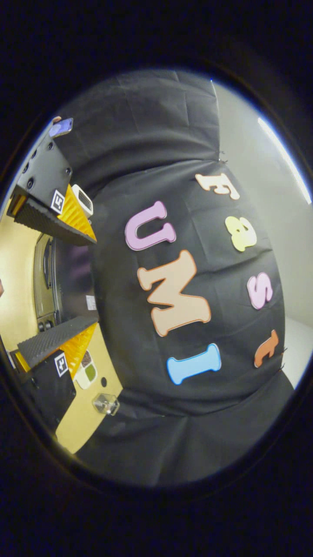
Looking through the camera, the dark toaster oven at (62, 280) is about 31.0 cm away.
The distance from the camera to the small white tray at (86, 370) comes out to 46.4 cm.
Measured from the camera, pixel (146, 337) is 67.1 cm away.
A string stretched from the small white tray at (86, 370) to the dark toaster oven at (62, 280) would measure 41.1 cm.
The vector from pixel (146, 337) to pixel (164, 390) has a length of 34.8 cm.
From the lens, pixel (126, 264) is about 74.5 cm away.
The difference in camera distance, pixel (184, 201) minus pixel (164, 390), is 10.5 cm.
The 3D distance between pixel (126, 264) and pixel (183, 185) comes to 65.1 cm.
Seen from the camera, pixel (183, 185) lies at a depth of 73.6 cm.
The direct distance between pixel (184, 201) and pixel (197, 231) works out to 21.9 cm.
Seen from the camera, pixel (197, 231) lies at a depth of 67.5 cm.
